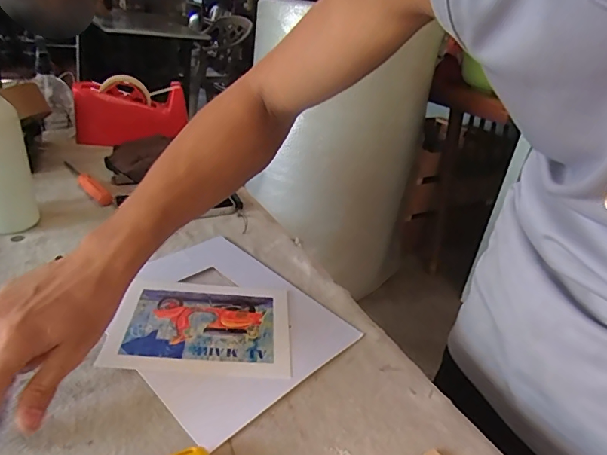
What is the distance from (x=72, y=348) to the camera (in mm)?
298

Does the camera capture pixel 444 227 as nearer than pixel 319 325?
No

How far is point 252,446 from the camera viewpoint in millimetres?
320

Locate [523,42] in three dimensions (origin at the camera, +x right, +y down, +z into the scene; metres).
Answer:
(0.107, -0.090, 0.221)

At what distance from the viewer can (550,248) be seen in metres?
0.379

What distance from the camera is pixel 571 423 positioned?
1.221 feet

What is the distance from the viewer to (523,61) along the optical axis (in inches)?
9.07

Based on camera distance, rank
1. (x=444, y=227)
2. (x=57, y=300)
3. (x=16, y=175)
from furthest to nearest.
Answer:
(x=444, y=227), (x=16, y=175), (x=57, y=300)

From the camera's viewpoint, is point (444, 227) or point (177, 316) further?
point (444, 227)

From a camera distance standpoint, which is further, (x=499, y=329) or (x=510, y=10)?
(x=499, y=329)

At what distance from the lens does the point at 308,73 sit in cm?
34.2

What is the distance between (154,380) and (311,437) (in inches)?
5.31

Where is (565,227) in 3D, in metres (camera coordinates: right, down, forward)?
(0.210, 0.000, 0.368)

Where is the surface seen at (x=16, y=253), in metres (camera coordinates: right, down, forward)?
(-0.327, 0.030, 0.478)

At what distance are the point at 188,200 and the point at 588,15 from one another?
287mm

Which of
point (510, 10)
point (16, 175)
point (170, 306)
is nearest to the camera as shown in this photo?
point (510, 10)

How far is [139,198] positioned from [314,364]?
20.7 centimetres

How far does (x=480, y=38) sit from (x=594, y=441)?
1.065 feet

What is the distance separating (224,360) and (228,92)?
0.790 feet

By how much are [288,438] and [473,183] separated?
195.5 centimetres

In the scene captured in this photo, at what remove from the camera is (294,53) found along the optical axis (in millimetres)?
352

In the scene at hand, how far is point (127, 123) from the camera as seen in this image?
0.816 meters

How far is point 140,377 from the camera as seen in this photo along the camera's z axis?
14.04 inches
